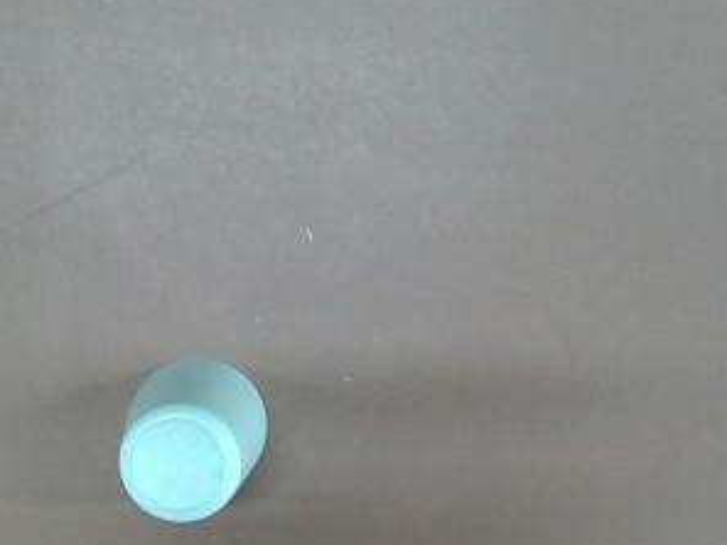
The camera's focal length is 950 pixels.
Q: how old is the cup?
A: i can't tell its age from a photo.
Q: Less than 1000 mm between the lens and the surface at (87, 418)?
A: yep
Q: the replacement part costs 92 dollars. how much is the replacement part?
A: it costs 92 dollars.
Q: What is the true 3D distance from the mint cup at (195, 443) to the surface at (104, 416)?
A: 100 mm
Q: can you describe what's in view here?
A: there's a plain grey-brown surface with a few faint scratches and tiny pale specks on it. a light turquoise cup sits near the bottom left, and the rest of the surface is empty.
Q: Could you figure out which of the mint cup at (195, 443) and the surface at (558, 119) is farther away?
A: the surface at (558, 119)
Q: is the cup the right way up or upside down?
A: it looks upside down, with its base facing the camera.
